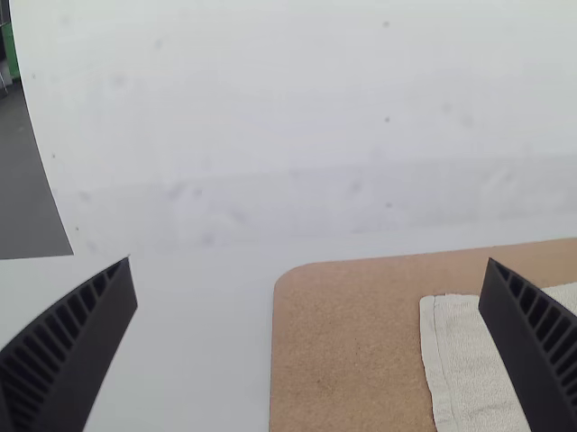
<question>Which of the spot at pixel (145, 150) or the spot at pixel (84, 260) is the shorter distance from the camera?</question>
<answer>the spot at pixel (84, 260)</answer>
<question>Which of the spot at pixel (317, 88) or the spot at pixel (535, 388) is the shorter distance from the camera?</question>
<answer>the spot at pixel (535, 388)</answer>
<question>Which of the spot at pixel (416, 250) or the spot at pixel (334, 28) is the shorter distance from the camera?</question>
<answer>the spot at pixel (416, 250)</answer>
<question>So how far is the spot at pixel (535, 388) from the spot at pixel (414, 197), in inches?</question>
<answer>approximately 25.9 inches</answer>
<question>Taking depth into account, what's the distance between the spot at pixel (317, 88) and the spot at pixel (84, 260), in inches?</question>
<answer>approximately 14.2 inches</answer>
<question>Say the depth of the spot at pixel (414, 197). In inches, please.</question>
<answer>approximately 29.0 inches</answer>
